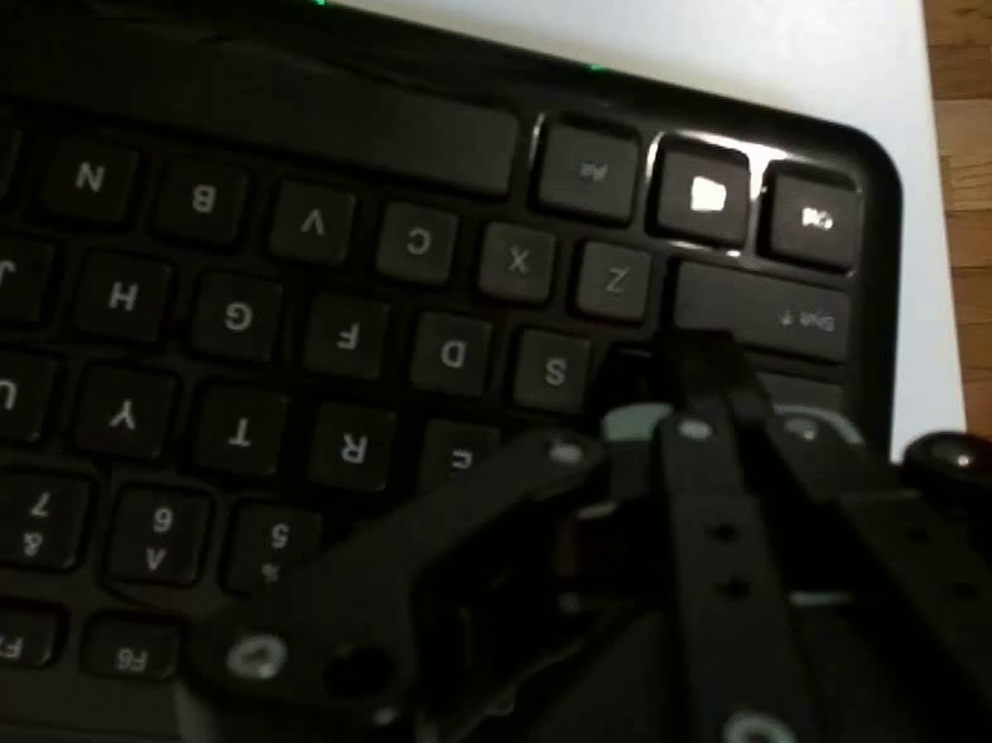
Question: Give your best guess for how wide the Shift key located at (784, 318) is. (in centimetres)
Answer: 1.4

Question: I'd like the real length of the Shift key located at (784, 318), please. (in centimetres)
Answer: 3.7

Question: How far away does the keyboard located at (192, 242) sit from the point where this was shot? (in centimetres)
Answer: 16.2

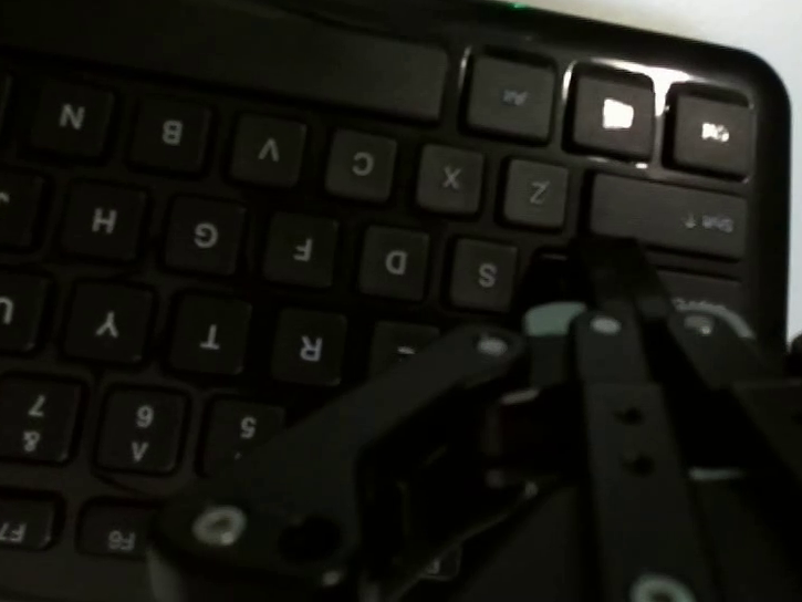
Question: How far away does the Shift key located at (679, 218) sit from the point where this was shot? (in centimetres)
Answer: 17.9

